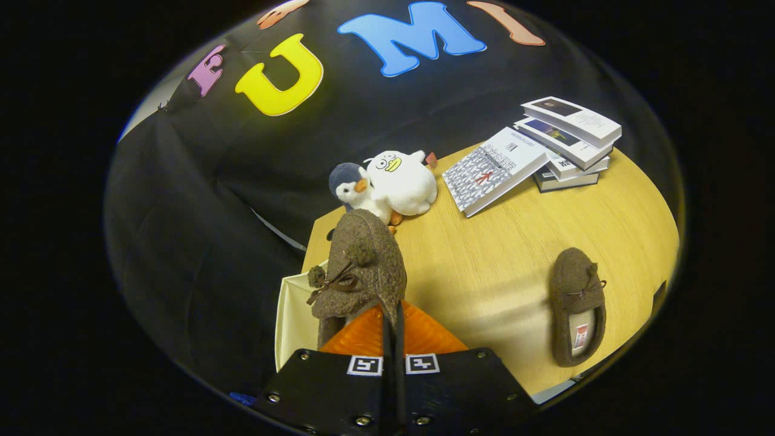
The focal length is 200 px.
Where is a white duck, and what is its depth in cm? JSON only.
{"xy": [403, 181], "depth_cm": 44.7}
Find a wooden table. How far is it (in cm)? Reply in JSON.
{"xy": [484, 266], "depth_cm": 34.5}
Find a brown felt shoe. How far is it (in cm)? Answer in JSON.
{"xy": [362, 266], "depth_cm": 14.7}
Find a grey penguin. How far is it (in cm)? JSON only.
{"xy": [350, 188], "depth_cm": 42.9}
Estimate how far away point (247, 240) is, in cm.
75.0
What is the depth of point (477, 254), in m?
0.368
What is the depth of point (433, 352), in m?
0.077
